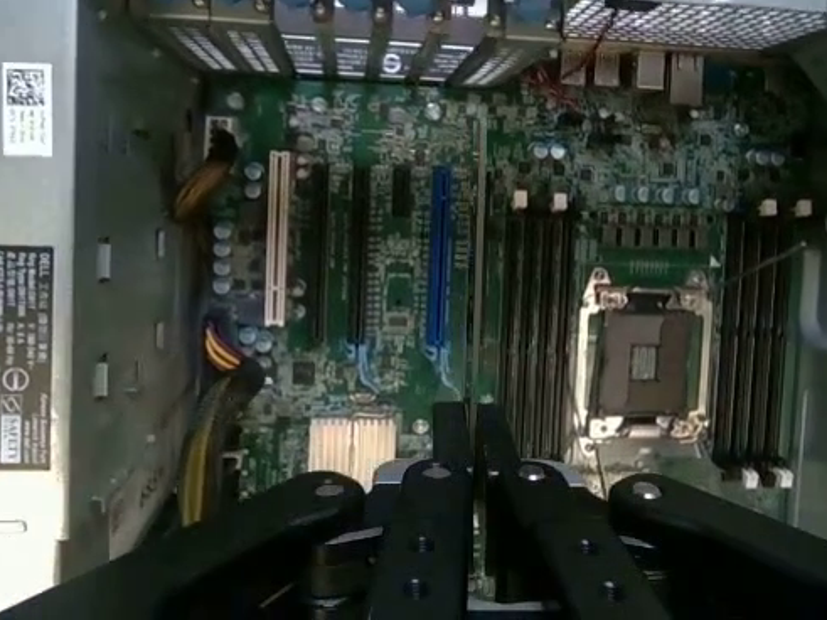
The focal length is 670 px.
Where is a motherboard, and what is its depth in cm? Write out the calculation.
Position in the image: (514, 248)
Edge pixels: (213, 271), (725, 285)
Apparent size = √((725 - 213)² + (285 - 271)²) = 512 px
True size ≈ 27.3 cm
Distance = focal length × true size / apparent size = 670 × 27.3 / 512 = 35.7 cm
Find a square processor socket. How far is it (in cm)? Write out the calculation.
Position in the image: (645, 346)
Edge pixels: (640, 416), (652, 314)
Apparent size = √((652 - 640)² + (416 - 314)²) = 103 px
True size ≈ 5.6 cm
Distance = focal length × true size / apparent size = 670 × 5.6 / 103 = 36.4 cm
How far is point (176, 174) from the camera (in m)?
0.297
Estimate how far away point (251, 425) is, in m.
0.341
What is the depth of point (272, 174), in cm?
32.2
